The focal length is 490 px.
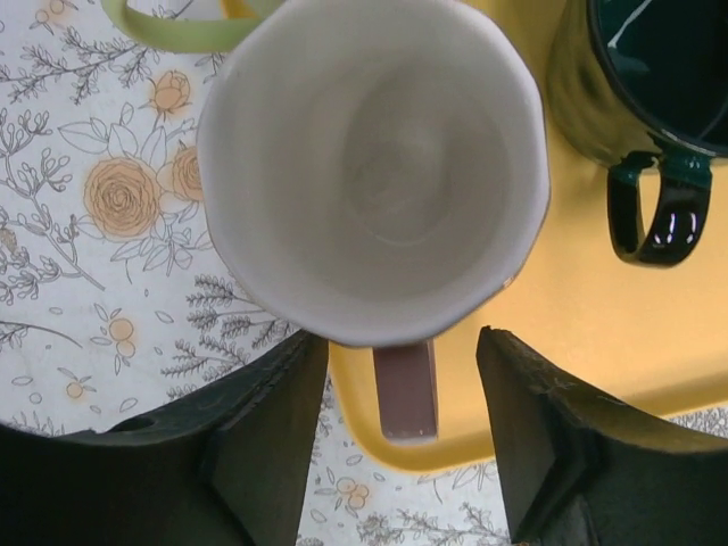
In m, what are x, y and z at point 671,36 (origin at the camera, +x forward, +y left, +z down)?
(0.192, -0.129, -0.099)

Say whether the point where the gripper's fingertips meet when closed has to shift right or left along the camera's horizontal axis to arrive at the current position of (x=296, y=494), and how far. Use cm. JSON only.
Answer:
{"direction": "left", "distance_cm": 2.8}

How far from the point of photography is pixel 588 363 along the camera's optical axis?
214 mm

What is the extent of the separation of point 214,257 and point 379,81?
14.6 cm

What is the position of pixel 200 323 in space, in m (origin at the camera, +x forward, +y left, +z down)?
(0.248, 0.079, 0.025)

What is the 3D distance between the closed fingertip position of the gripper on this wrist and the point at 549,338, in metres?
0.100

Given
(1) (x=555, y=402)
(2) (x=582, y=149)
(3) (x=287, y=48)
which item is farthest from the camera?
(2) (x=582, y=149)

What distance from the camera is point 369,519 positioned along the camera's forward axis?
0.799ft

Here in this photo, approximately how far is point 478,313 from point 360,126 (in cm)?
11.8

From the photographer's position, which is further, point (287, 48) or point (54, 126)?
point (54, 126)

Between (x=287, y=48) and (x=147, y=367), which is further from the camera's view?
(x=147, y=367)

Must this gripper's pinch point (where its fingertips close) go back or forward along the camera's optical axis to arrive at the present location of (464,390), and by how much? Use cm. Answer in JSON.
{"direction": "forward", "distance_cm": 7.6}

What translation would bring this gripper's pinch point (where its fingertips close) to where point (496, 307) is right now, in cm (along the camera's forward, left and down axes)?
(7.0, -4.9, -0.4)

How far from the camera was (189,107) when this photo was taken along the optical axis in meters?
0.238

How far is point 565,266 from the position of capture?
0.696 ft

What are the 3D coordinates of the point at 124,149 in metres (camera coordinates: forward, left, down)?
(0.245, 0.114, -0.059)

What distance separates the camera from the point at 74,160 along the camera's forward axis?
0.250 metres

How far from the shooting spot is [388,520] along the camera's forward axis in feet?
0.794

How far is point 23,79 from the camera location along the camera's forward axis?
0.250m

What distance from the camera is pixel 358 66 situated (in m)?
0.122

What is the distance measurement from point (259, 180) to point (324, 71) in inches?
1.23

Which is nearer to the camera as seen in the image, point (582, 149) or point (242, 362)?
point (582, 149)

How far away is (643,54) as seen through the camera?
19.5 cm

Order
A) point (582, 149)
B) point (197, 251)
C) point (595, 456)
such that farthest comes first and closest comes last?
point (197, 251), point (582, 149), point (595, 456)

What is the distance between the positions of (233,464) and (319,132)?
3.35 inches

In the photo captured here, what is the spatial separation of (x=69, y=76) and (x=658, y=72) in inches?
10.57

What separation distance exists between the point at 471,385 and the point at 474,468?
0.043 m
